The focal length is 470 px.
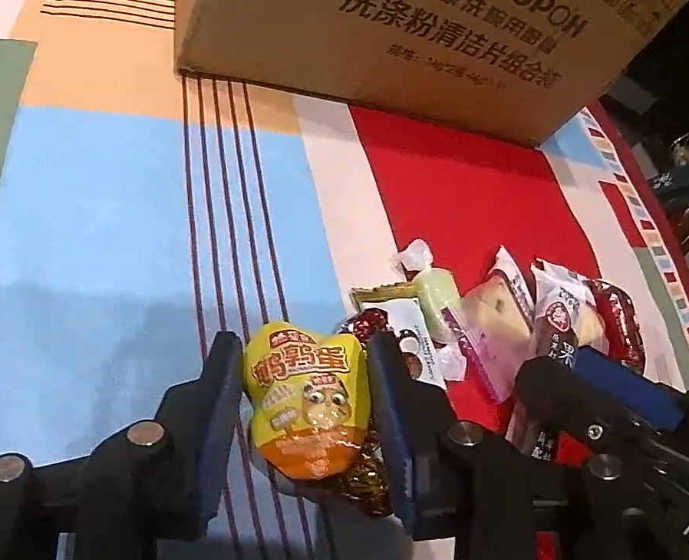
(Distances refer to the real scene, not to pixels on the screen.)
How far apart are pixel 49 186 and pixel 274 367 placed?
3.50 inches

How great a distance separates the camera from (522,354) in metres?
0.177

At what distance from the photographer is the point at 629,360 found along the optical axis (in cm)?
20.8

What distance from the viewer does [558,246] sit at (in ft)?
0.809

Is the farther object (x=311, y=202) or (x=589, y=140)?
(x=589, y=140)

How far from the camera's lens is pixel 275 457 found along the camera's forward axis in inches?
4.33

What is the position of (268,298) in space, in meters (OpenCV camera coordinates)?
(-0.024, 0.006, 0.145)

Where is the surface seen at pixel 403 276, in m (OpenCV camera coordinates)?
(0.022, -0.001, 0.178)

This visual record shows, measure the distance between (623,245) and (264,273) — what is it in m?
0.274

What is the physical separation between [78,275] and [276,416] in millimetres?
67

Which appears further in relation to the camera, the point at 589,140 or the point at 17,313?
the point at 589,140

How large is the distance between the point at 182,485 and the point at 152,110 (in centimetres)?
13.6

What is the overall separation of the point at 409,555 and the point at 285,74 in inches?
7.34

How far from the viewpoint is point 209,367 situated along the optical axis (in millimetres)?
104

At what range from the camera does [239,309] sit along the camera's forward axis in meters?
0.139

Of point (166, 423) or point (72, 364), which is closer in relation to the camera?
point (166, 423)

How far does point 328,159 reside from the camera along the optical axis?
0.187 m

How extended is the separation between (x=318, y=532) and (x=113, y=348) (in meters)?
0.076

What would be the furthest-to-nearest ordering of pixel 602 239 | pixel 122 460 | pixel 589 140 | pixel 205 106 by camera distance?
pixel 589 140 → pixel 602 239 → pixel 205 106 → pixel 122 460

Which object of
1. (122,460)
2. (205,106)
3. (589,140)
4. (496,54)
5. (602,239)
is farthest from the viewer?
(589,140)

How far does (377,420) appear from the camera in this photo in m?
0.104

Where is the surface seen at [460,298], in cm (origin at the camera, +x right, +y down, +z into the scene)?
(4.4, 0.7, 17.4)

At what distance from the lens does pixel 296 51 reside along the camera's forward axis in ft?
0.568
